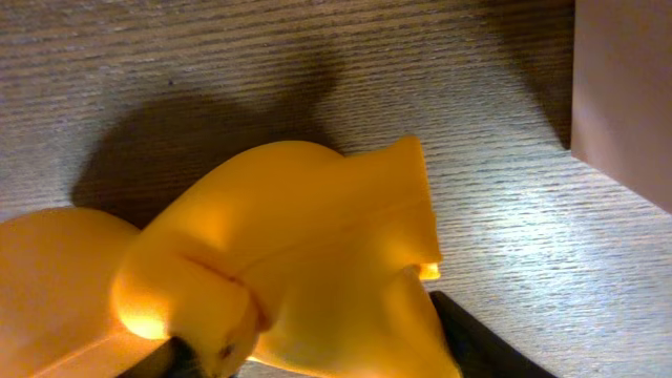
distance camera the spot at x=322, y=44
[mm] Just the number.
93
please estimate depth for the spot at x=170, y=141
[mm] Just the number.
107
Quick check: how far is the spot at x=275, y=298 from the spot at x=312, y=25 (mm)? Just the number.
71
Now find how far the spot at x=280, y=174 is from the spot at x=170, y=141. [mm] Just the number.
45
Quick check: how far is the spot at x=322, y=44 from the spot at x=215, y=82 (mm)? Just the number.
33
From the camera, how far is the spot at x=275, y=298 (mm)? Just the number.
82
